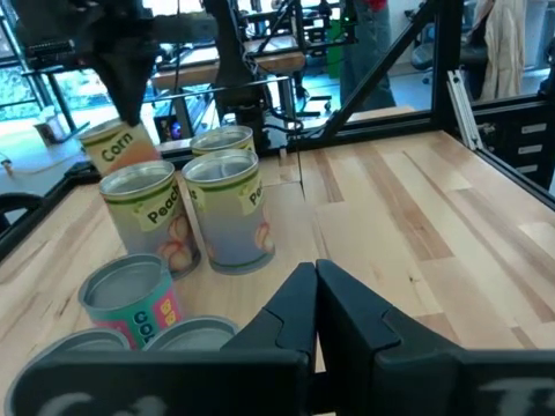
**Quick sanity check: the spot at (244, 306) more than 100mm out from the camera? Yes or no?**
yes

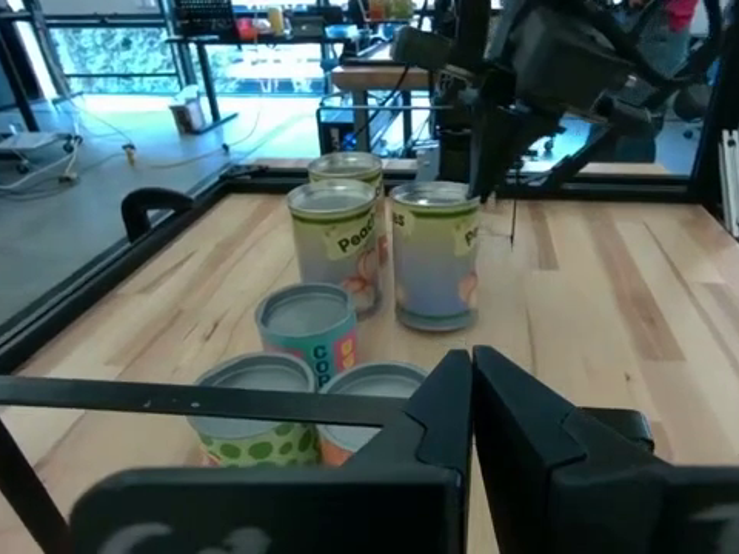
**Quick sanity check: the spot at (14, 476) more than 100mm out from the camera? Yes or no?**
yes

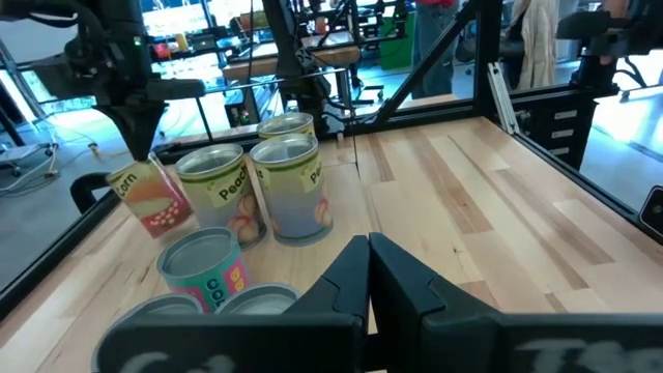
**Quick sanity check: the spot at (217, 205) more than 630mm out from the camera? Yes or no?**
no

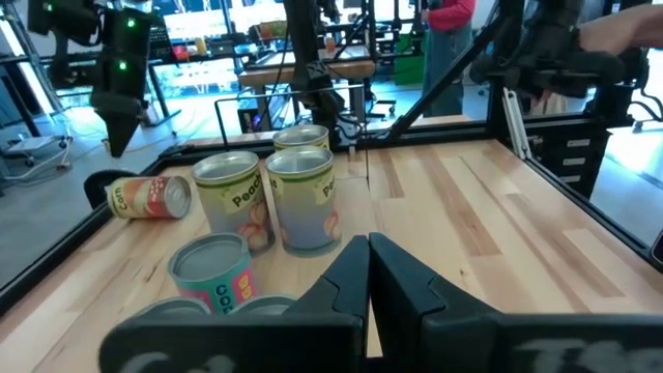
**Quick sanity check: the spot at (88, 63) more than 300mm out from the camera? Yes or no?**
yes

